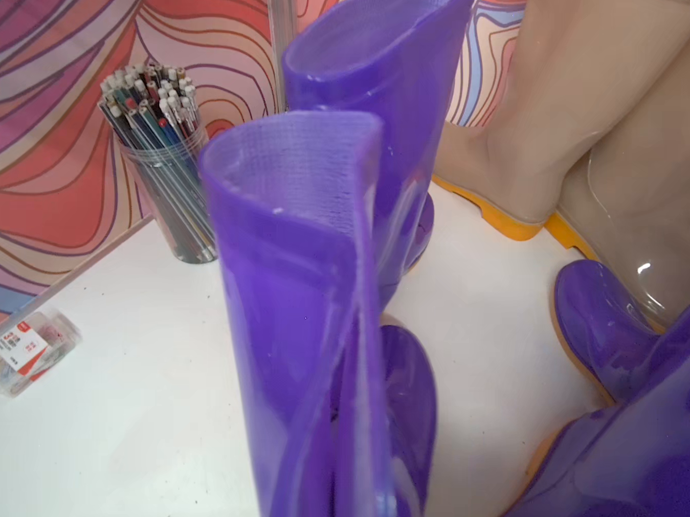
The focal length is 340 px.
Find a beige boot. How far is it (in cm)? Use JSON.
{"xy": [604, 32], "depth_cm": 29.2}
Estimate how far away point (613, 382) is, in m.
0.30
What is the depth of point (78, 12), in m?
0.37
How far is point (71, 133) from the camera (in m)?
0.42
